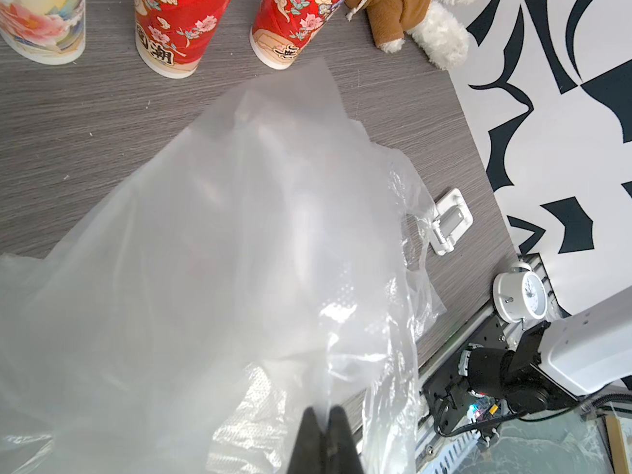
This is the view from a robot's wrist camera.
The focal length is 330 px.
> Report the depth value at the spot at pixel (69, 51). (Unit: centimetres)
I'd say 28.1 centimetres.
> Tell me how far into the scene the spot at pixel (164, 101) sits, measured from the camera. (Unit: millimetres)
Maybe 333 millimetres.
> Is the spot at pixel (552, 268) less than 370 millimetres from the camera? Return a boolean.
False
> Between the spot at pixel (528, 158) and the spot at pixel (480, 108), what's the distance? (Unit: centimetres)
Around 13.0 centimetres.
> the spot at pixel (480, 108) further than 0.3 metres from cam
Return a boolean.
True
